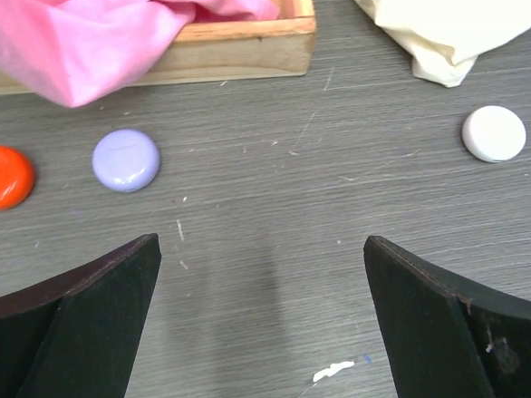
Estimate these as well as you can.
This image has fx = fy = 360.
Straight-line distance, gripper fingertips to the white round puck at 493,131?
25.2 centimetres
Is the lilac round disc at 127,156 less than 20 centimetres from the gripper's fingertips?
Yes
